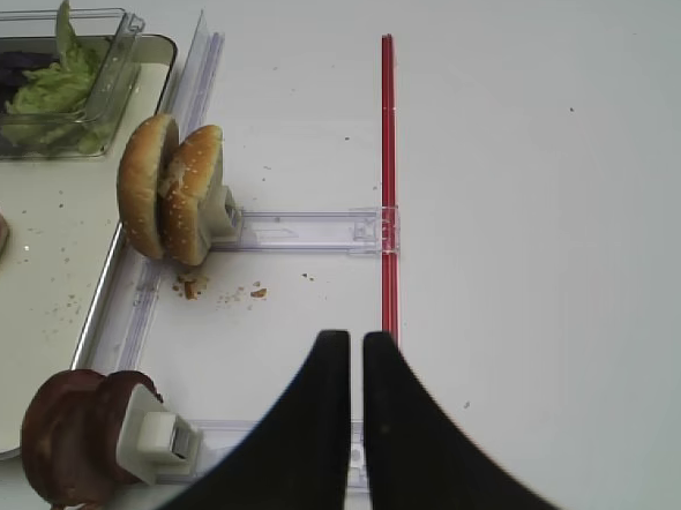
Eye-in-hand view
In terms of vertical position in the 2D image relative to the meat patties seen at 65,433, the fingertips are further up.
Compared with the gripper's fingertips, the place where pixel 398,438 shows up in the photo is lower.
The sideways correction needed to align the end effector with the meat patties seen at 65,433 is 13.2 cm left.
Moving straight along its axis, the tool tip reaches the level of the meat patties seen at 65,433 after 10.0 cm.
